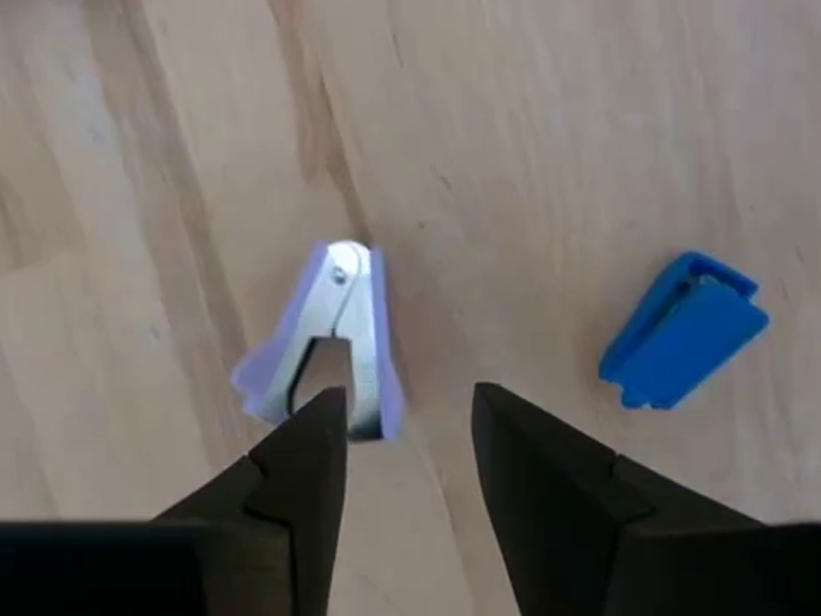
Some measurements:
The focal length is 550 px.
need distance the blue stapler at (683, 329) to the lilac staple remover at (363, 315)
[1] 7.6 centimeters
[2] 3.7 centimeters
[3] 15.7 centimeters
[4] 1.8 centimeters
[1]

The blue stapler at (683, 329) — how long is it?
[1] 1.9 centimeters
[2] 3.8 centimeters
[2]

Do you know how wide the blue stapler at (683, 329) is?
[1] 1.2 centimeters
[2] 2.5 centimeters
[2]

